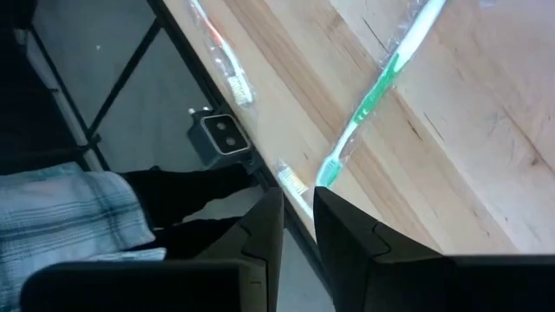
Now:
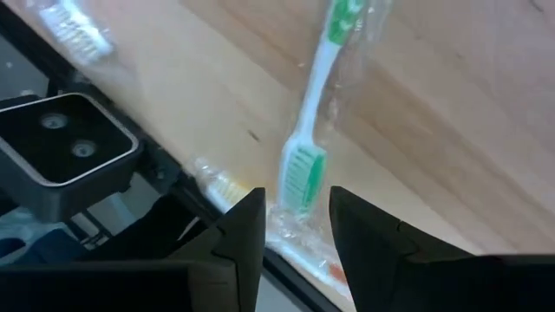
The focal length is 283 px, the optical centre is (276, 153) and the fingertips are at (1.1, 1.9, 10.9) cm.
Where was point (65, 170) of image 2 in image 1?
[224, 148]
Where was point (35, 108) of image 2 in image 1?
[216, 119]
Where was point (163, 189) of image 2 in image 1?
[249, 170]
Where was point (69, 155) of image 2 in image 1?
[225, 142]
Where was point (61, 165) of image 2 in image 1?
[223, 146]
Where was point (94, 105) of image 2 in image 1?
[234, 122]
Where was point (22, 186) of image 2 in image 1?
[208, 150]
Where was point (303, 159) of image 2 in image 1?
[332, 166]
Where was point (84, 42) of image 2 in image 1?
[242, 95]
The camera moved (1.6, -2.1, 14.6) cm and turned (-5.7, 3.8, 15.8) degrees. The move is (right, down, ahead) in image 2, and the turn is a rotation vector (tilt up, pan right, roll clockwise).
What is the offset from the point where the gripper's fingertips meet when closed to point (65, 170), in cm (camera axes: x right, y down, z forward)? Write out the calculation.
Same point in image 1: (224, 148)
Lens distortion: small
Corrected for the turn = (224, 148) rotated by (5.7, -3.8, -15.8) degrees = (201, 137)
Parallax in x = 201 - 65 = 136 px
Pixels from centre = 201 - 276 = -75 px
Depth = (focal length · move right - pixels from centre · move ahead) / parallax = (283 · 1.6 - (-75) · 14.6) / 136 = (452.8 - (-1095)) / 136 = 1547.8 / 136 = 11.4 cm
Right of the camera = (x - centre x) · depth / focal length = (65 - 276) · 11.4 / 283 = -8.5 cm
Down from the camera = (y - centre y) · depth / focal length = (170 - 153) · 11.4 / 283 = 0.7 cm
Offset = (right, down, depth) - fingertips = (-8.5, 0.7, 11.4) - (1.1, 1.9, 10.9) = (-9.6, -1.2, 0.5) cm
Between the fingers? no
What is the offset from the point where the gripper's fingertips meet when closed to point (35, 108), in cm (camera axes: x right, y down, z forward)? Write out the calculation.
Same point in image 1: (216, 119)
Lens distortion: small
Corrected for the turn = (216, 119) rotated by (5.7, -3.8, -15.8) degrees = (184, 110)
Parallax in x = 184 - 35 = 149 px
Pixels from centre = 184 - 276 = -92 px
Depth = (focal length · move right - pixels from centre · move ahead) / parallax = (283 · 1.6 - (-92) · 14.6) / 149 = (452.8 - (-1343.2)) / 149 = 1796 / 149 = 12.1 cm
Right of the camera = (x - centre x) · depth / focal length = (35 - 276) · 12.1 / 283 = -10.3 cm
Down from the camera = (y - centre y) · depth / focal length = (108 - 153) · 12.1 / 283 = -1.9 cm
Offset = (right, down, depth) - fingertips = (-10.3, -1.9, 12.1) - (1.1, 1.9, 10.9) = (-11.4, -3.8, 1.2) cm
Between the fingers? no
